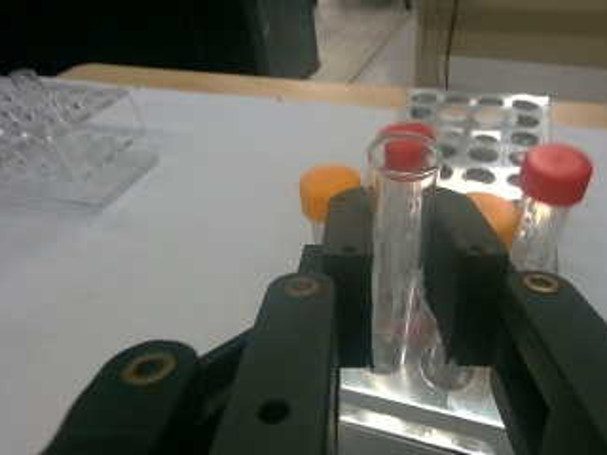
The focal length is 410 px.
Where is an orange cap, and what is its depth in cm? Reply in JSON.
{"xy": [327, 179], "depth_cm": 13.8}
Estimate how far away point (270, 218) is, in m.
0.322
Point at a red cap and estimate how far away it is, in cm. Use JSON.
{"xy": [556, 165], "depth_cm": 12.9}
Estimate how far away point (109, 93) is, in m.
0.339
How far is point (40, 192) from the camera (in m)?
0.345
